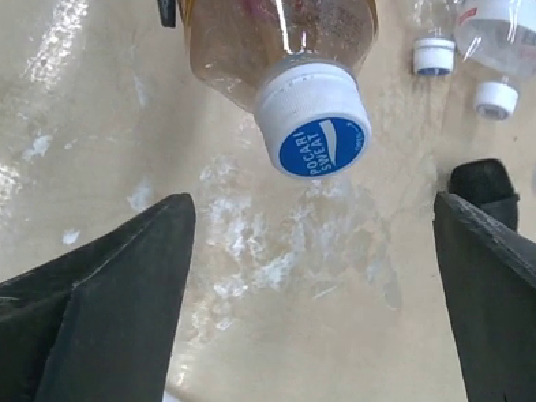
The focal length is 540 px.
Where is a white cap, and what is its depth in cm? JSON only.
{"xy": [311, 116], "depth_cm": 13.8}
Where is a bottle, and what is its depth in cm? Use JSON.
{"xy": [517, 27], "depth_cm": 38.4}
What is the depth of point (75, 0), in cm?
35.0
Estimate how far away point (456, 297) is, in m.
0.127
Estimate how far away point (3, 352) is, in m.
0.061
